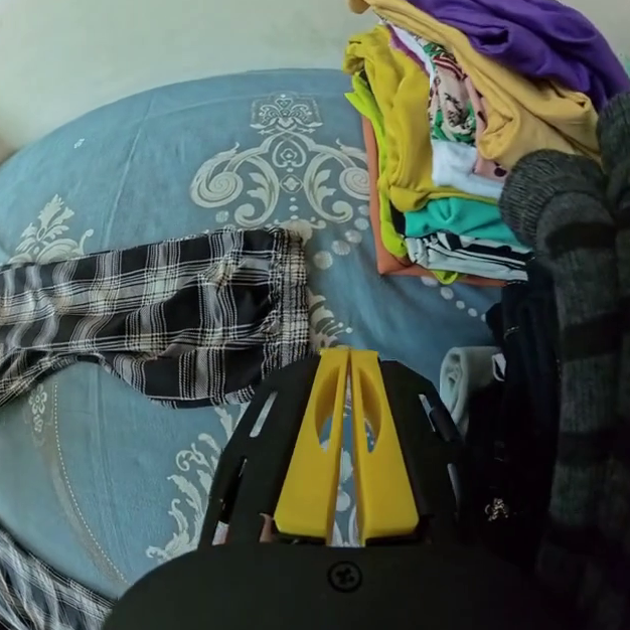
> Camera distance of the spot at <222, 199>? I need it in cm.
32.0 centimetres.
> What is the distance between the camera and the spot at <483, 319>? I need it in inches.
Roughly 10.6 inches from the viewpoint.
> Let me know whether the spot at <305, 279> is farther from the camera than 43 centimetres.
No.
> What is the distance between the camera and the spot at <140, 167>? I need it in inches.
Close to 13.7 inches.
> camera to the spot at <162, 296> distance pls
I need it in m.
About 0.277 metres.
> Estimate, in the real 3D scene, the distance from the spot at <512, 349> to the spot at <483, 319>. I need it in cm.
Best guess: 15.1 centimetres.
